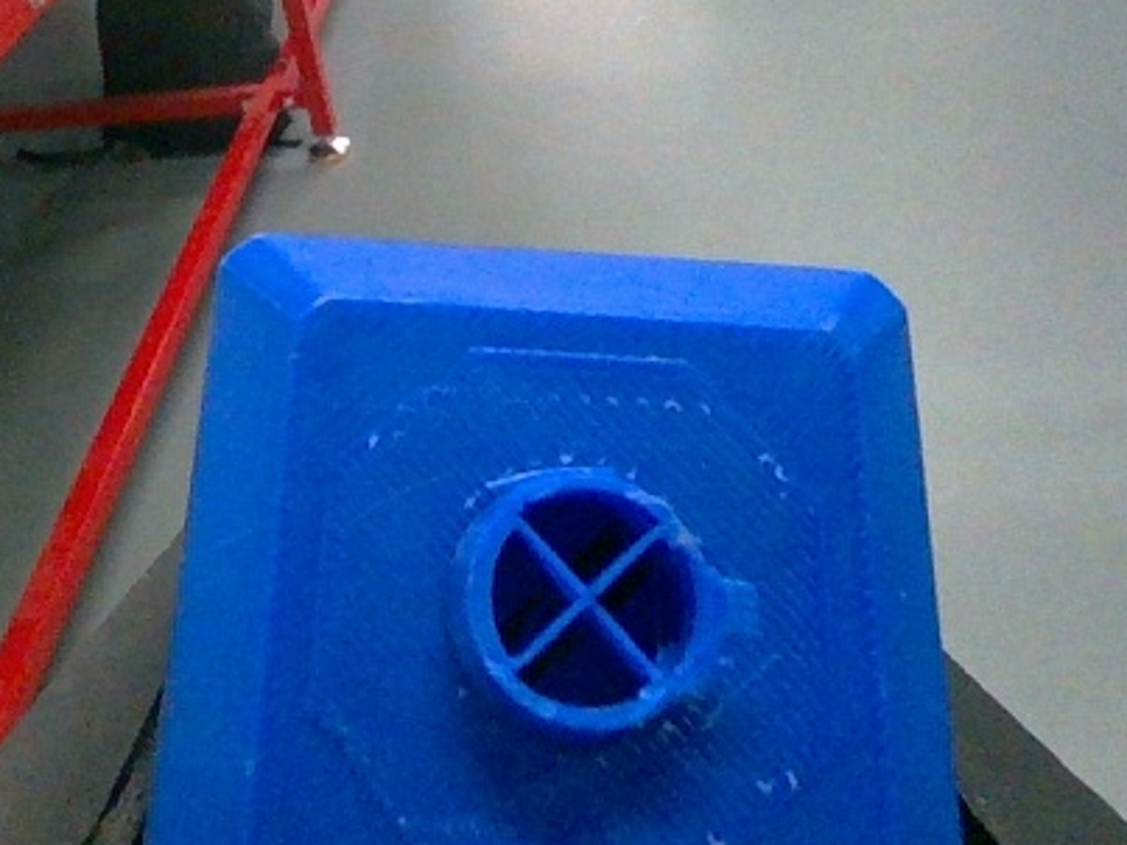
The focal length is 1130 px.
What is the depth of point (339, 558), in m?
0.06
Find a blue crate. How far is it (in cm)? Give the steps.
Location: (560, 594)
Edge pixels: (183, 573), (932, 573)
Size in the image = 932 - 183 = 749 px
Actual size ≈ 4.4 cm
Distance = focal length × actual size / size in the image = 1130 × 4.4 / 749 = 6.6 cm
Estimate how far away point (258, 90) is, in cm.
212.0
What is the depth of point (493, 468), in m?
0.07
